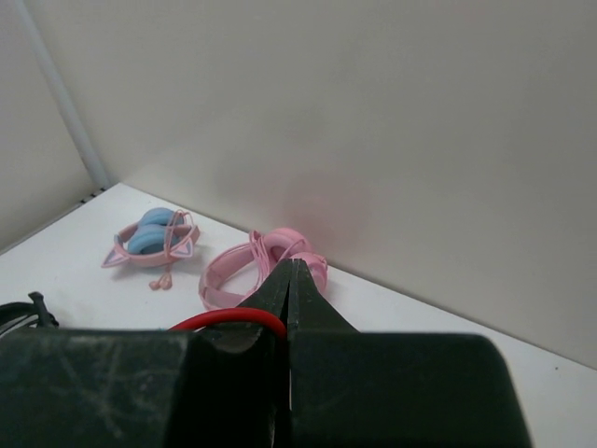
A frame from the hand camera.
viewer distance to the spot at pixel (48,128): 81cm
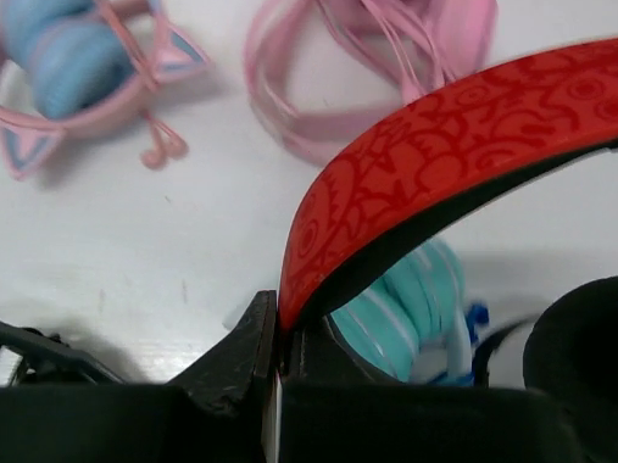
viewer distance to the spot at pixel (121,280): 38cm
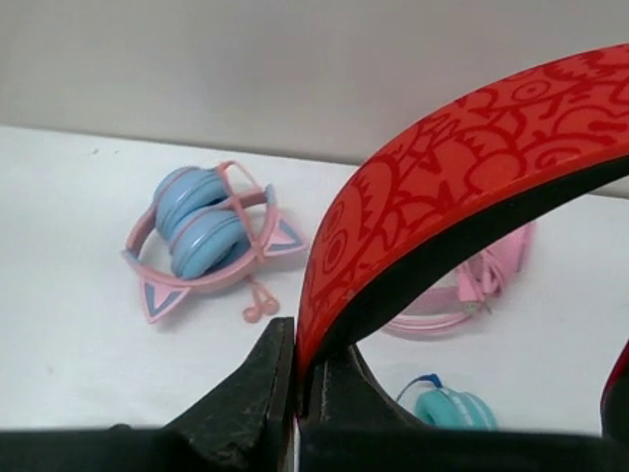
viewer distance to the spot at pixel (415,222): 10cm
